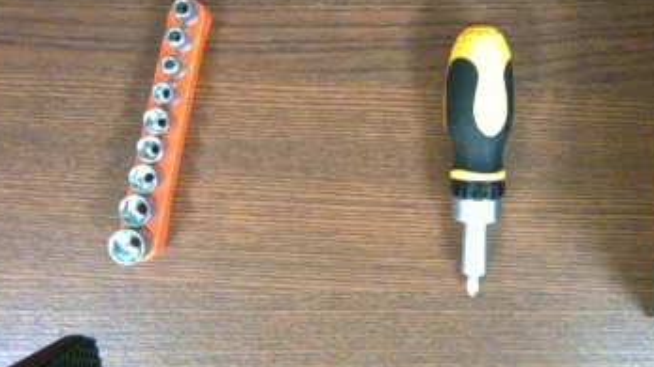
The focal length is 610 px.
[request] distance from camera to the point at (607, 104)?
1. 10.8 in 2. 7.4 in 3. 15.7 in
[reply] 1.
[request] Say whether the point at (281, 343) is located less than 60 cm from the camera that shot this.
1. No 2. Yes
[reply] 2.
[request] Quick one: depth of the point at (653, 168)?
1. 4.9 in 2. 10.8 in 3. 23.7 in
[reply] 2.
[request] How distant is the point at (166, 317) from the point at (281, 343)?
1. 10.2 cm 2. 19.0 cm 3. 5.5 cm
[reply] 3.
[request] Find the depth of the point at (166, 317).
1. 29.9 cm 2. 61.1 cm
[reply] 1.
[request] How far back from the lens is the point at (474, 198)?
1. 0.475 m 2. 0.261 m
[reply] 2.
